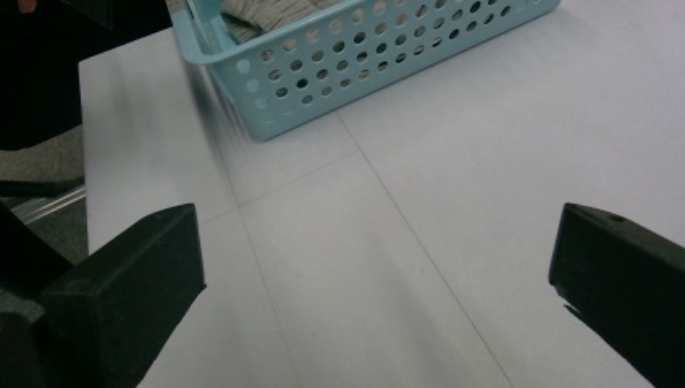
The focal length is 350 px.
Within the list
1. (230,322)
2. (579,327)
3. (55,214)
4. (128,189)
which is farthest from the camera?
(55,214)

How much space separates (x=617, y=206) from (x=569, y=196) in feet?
0.080

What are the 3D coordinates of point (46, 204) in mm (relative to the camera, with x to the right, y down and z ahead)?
(-1055, 34, 1243)

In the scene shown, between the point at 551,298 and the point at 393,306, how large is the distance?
0.080 metres

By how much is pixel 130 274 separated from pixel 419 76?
0.826 ft

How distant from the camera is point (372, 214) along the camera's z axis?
21.7 centimetres

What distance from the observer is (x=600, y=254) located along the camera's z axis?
3.01 inches

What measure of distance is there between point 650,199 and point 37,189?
1583 millimetres

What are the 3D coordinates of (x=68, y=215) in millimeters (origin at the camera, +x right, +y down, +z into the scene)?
(-940, 72, 1200)

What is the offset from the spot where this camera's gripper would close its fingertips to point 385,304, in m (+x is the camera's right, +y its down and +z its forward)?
(0.015, 0.051, 0.076)

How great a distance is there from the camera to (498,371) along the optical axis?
164 mm

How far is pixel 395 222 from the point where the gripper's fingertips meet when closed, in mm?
103

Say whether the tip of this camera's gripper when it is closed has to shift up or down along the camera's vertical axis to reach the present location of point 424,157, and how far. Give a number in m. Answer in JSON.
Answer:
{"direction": "up", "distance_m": 0.033}

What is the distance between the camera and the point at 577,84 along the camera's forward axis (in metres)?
0.243

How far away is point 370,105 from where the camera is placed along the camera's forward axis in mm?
262

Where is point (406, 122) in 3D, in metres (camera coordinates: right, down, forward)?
(0.046, -0.052, 0.250)

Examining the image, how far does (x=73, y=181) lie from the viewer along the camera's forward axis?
1.253m

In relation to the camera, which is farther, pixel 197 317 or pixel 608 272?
pixel 197 317

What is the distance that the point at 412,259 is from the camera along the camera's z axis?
0.652 feet

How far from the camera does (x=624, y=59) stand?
0.813ft

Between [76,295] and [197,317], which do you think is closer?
[76,295]

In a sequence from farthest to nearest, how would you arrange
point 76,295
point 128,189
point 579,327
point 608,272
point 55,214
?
point 55,214 → point 128,189 → point 579,327 → point 608,272 → point 76,295

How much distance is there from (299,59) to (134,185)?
0.157 meters

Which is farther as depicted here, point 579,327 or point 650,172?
point 650,172

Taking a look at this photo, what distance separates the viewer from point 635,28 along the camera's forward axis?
26.0cm

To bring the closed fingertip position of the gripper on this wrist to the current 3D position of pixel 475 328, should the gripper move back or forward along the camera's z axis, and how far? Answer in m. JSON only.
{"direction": "forward", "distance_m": 0.063}

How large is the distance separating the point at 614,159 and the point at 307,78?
0.643 feet
